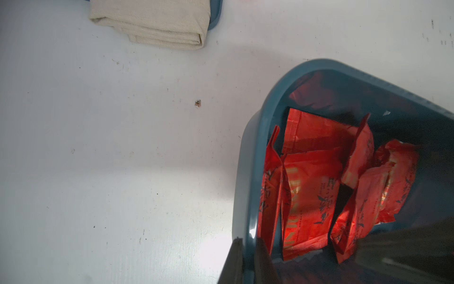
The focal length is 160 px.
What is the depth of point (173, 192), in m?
0.23
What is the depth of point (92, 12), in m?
0.21
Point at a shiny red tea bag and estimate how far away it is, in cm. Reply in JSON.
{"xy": [312, 168], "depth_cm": 15.6}
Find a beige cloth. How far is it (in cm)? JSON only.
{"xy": [164, 23], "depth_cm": 21.4}
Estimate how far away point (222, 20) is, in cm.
26.2
